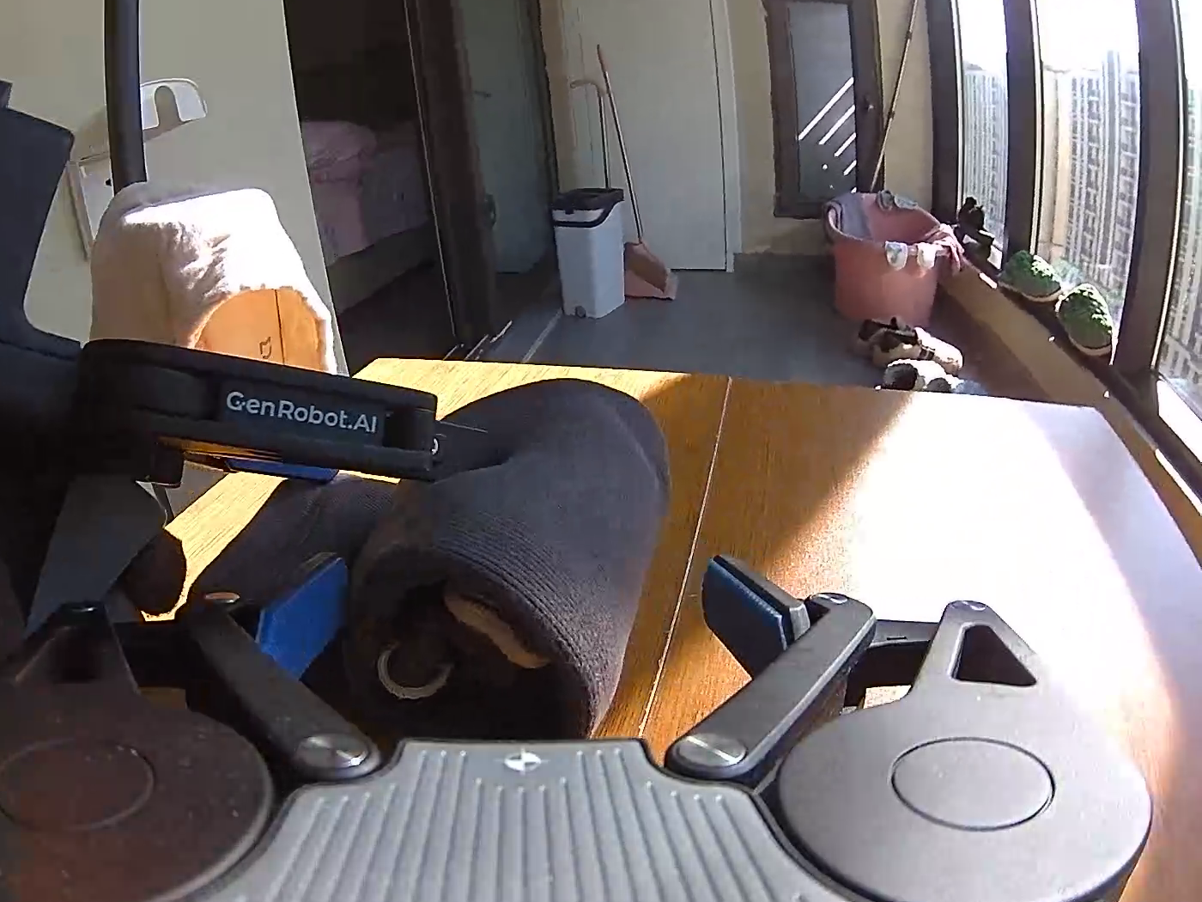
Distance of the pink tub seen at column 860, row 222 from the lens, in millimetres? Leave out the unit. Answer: 1956
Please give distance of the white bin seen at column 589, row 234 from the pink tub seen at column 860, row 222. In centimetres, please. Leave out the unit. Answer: 97.8
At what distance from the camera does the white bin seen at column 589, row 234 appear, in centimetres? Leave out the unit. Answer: 189.6
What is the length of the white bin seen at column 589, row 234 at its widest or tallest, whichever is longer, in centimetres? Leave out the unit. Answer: 41.1
